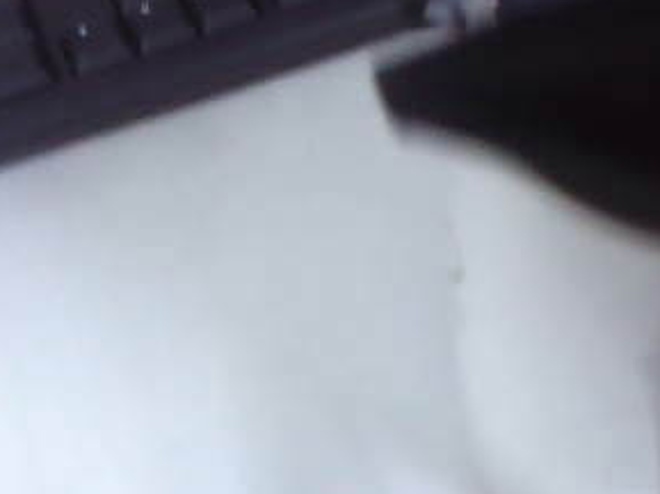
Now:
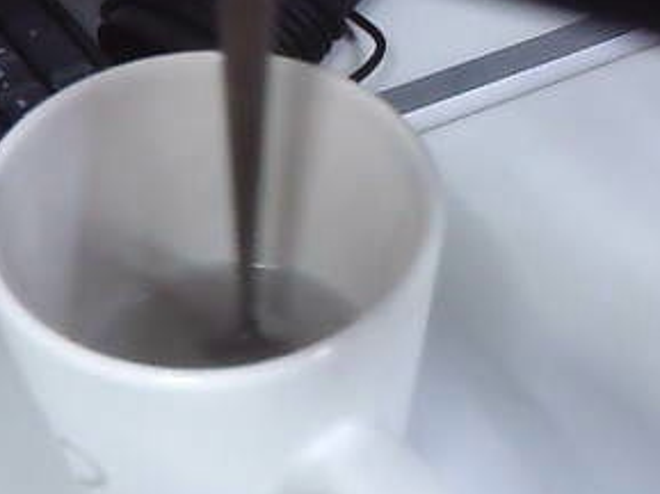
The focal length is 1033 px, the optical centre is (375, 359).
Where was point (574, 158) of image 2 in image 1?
out of view
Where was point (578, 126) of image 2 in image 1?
out of view
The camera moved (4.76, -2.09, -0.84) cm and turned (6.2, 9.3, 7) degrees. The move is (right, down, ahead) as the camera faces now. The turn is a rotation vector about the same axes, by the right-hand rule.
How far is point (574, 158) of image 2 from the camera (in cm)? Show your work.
In image 1: out of view, so can't triangulate
Depth ≈ 38.0 cm
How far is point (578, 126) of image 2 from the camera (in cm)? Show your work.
In image 1: out of view, so can't triangulate
Depth ≈ 39.2 cm
